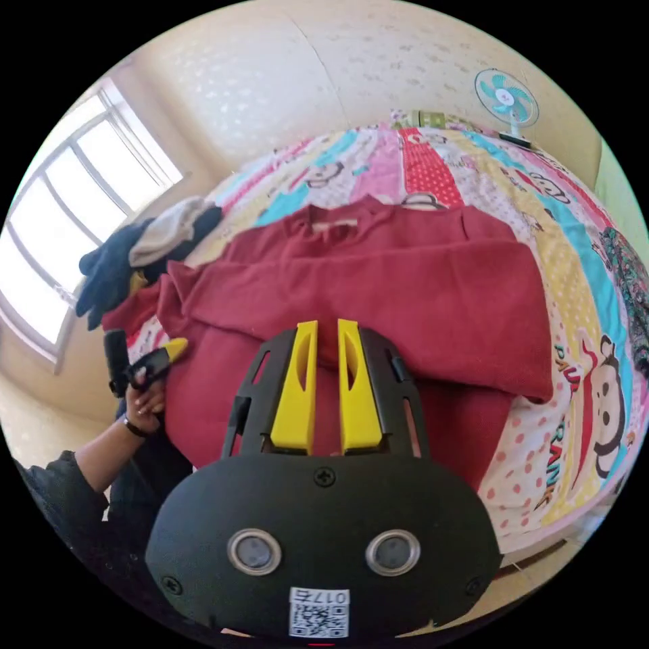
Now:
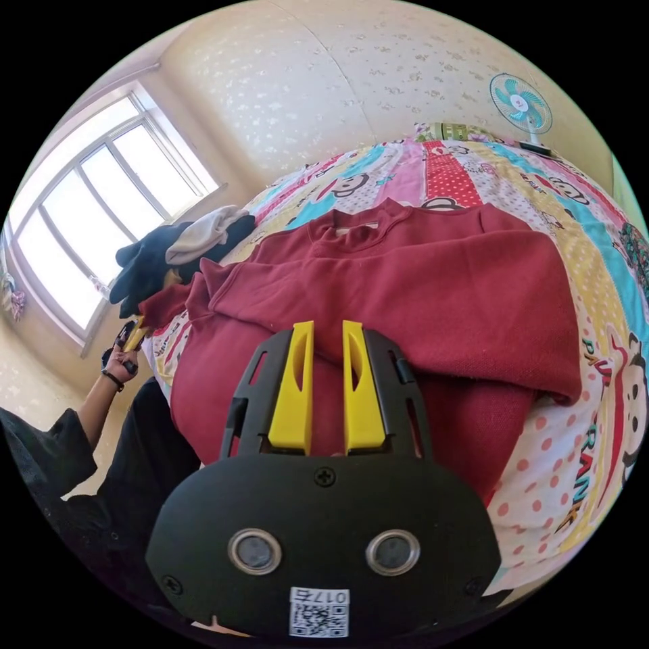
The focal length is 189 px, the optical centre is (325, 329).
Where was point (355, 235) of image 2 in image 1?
[334, 234]
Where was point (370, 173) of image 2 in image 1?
[344, 162]
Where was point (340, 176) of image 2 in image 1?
[312, 164]
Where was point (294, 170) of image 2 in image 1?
[262, 154]
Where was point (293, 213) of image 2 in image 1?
[263, 204]
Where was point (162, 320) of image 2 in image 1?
[131, 328]
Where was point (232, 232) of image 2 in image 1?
[199, 227]
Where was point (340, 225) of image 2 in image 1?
[316, 220]
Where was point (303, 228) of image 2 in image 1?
[278, 224]
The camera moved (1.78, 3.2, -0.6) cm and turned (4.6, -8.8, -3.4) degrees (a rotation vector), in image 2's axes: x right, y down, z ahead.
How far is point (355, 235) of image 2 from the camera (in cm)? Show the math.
Same point in image 1: (334, 234)
Lens distortion: too large to triangulate
Depth by eye ≈ 31.0 cm
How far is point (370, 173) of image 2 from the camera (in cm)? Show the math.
Same point in image 1: (344, 162)
Lens distortion: too large to triangulate
Depth by eye ≈ 55.4 cm
